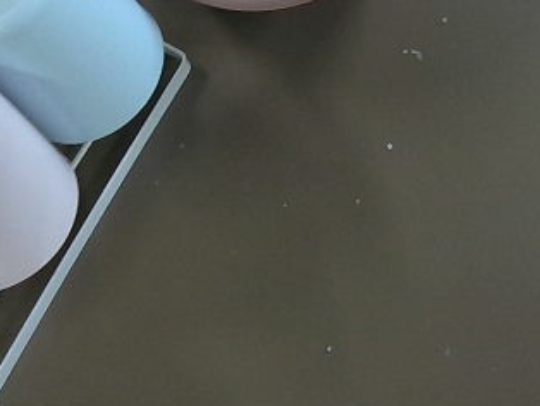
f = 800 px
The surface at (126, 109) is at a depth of 13.7 inches.
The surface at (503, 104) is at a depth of 16.9 inches.
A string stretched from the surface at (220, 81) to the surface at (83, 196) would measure 3.9 inches.
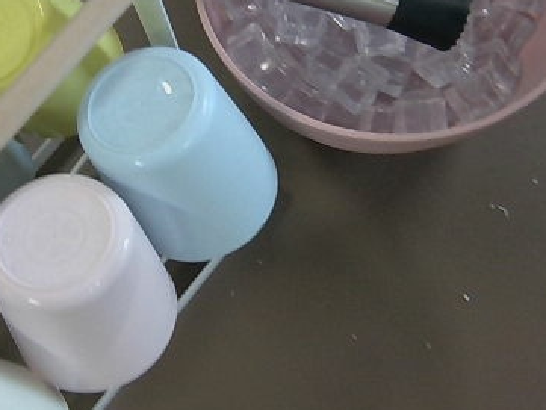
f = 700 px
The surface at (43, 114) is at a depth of 12.4 inches.
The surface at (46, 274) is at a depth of 9.6 inches.
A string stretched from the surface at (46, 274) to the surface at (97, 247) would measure 0.8 inches.
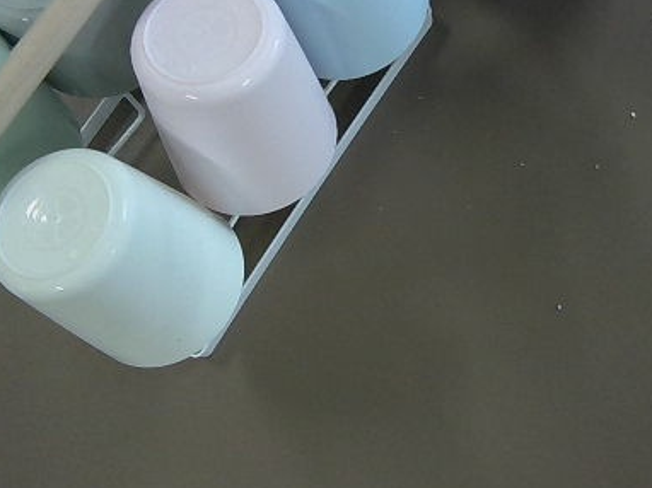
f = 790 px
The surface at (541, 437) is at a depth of 15.6 inches.
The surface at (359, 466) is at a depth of 16.2 inches.
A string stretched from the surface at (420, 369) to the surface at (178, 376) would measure 5.1 inches.
